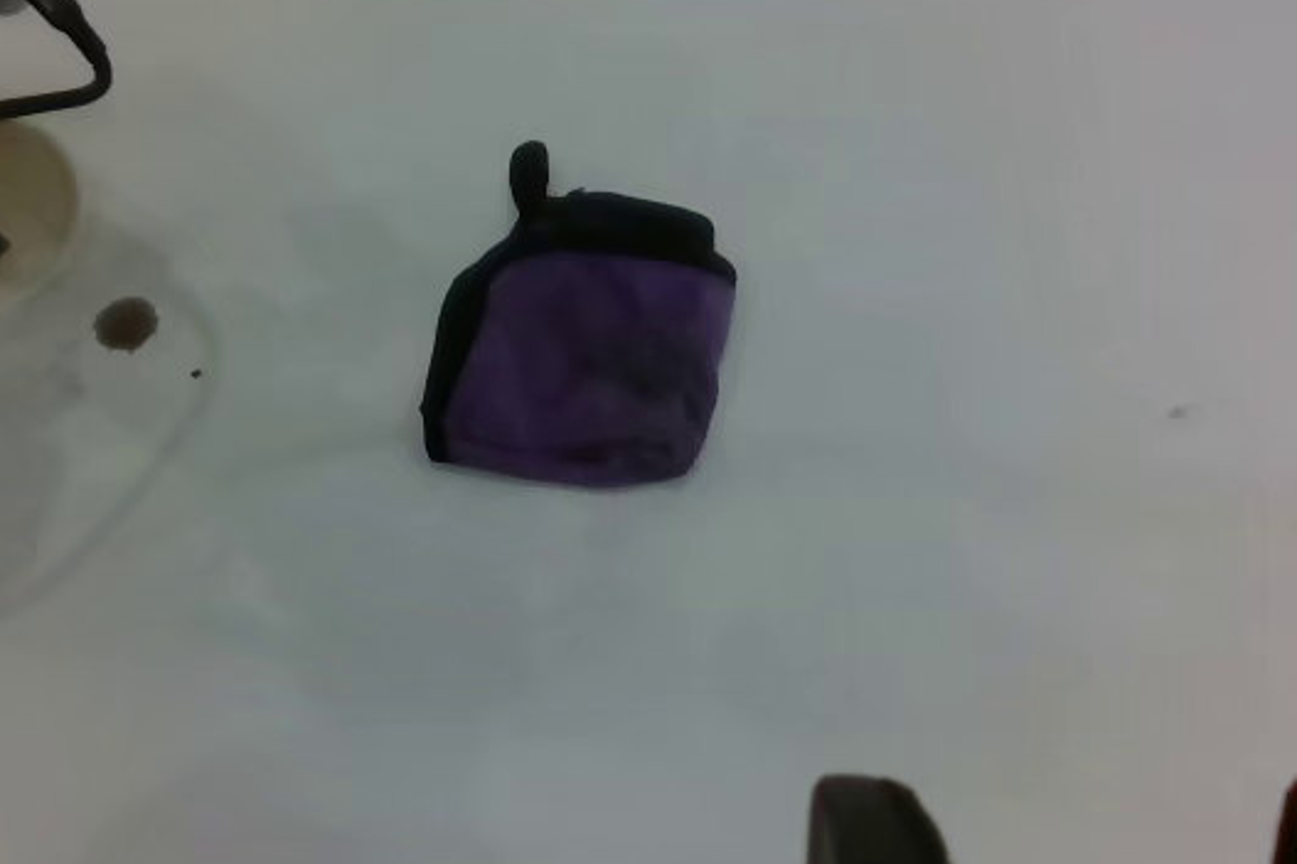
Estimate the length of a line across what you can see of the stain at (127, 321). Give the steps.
Real size ≈ 2.6 cm
Endpoints: (104, 345), (149, 300)
Apparent size = sqrt((149 - 104)^2 + (345 - 300)^2) = 64 px
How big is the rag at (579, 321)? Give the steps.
Real size ≈ 10.8 cm
Endpoints: (446, 293), (723, 352)
Apparent size = sqrt((723 - 446)^2 + (352 - 293)^2) = 283 px
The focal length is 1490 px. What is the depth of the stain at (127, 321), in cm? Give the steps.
Distance = focal length * real size / apparent size = 1490 * 2.6 / 64 = 60.5 cm
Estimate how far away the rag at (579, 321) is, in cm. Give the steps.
Distance = focal length * real size / apparent size = 1490 * 10.8 / 283 = 56.9 cm
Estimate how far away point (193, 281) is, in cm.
60.2
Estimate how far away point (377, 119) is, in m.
0.642
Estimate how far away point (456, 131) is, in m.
0.635
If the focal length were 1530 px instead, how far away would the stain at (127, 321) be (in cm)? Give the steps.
Distance = focal length * real size / apparent size = 1530 * 2.6 / 64 = 62.2 cm
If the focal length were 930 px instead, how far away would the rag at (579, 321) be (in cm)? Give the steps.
Distance = focal length * real size / apparent size = 930 * 10.8 / 283 = 35.5 cm
